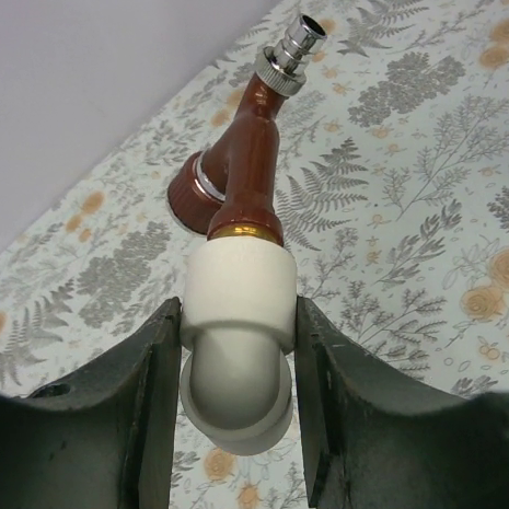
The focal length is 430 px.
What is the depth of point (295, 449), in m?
0.082
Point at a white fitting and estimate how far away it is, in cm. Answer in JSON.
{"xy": [238, 313], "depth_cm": 12.2}
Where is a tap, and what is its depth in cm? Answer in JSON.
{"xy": [241, 291], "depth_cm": 12.6}
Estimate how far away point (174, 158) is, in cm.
59.4
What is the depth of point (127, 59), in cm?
60.6
